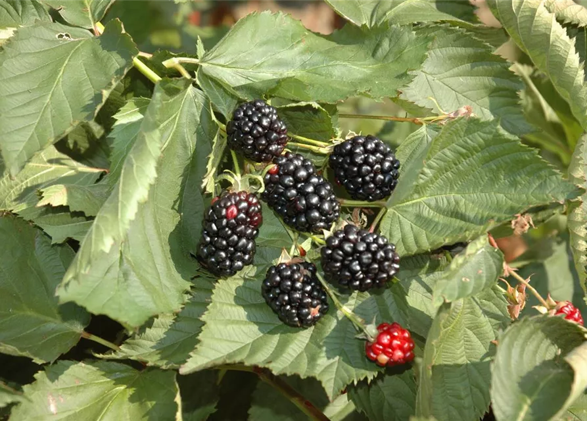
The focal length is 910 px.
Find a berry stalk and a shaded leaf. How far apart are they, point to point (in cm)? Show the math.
Berry stalk: at (345, 308), depth ≈ 27.1 cm
Shaded leaf: at (152, 222), depth ≈ 27.0 cm
Offset across the image ≈ 6.3 cm
Depth offset = 27.1 - 27.0 = 0.1 cm
Distance = √(offset across the image² + depth offset²) = √(6.3² + 0.1²) = 6.3 cm
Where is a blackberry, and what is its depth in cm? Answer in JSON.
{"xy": [230, 233], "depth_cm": 26.0}
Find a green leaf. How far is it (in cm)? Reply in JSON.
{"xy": [294, 345], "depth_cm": 26.7}
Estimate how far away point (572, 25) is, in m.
0.326
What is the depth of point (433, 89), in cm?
31.7
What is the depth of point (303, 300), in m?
0.261
